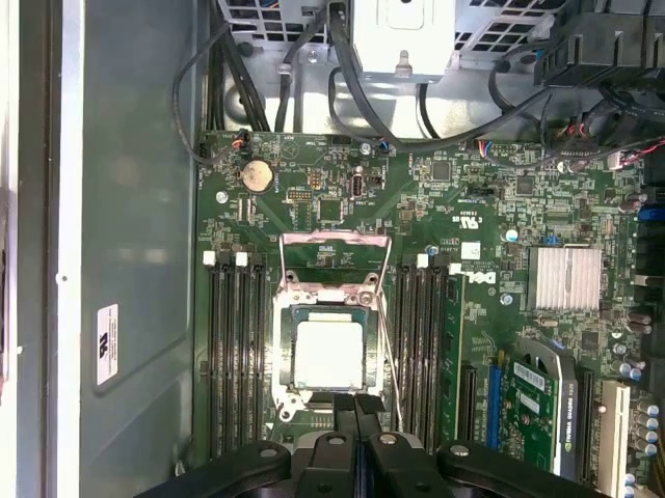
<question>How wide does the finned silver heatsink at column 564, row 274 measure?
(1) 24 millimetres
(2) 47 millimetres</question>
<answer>(2) 47 millimetres</answer>
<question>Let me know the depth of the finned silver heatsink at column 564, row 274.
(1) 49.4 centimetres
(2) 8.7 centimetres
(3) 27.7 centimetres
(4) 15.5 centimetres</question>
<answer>(3) 27.7 centimetres</answer>
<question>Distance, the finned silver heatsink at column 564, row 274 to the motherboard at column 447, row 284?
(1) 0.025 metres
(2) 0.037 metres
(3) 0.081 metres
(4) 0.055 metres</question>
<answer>(3) 0.081 metres</answer>
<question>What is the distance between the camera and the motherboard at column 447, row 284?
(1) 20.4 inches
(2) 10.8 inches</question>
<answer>(2) 10.8 inches</answer>
